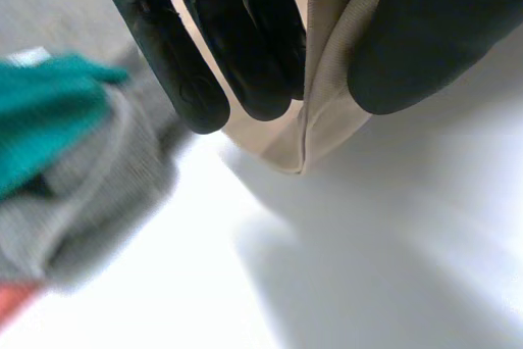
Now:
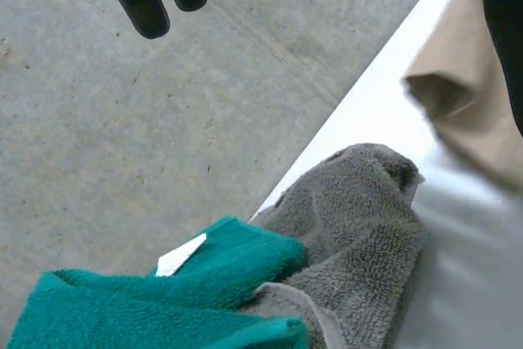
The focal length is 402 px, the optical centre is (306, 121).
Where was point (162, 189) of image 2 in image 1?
[10, 31]
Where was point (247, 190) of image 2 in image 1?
[102, 55]
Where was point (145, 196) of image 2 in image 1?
out of view
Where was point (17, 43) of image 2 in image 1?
out of view
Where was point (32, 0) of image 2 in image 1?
out of view
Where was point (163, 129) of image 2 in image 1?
out of view
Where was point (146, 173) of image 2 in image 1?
out of view
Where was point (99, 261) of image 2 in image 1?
out of view
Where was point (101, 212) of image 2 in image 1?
out of view
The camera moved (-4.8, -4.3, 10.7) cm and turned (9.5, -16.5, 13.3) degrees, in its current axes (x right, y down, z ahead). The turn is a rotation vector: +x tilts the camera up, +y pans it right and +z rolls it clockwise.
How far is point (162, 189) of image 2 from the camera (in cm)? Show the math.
In image 1: (10, 31)
Lens distortion: small
With the camera's turn undone = (10, 31) rotated by (-9.5, 16.5, -13.3) degrees = (159, 154)
Parallax in y = 154 − 189 = -35 px
Pixels from centre = 154 − 121 = 33 px
Depth = (focal length × move down − pixels from centre × move ahead) / parallax = (402 × (-4.3) − 33 × 10.7) / (-35) = (-1728.6 − 353.1) / (-35) = -2081.7 / (-35) = 59.5 cm
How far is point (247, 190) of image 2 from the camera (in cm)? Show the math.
In image 1: (102, 55)
Lens distortion: small
With the camera's turn undone = (102, 55) rotated by (-9.5, 16.5, -13.3) degrees = (231, 156)
Parallax in y = 156 − 190 = -34 px
Pixels from centre = 156 − 121 = 35 px
Depth = (focal length × move down − pixels from centre × move ahead) / parallax = (402 × (-4.3) − 35 × 10.7) / (-34) = (-1728.6 − 374.5) / (-34) = -2103.1 / (-34) = 61.9 cm
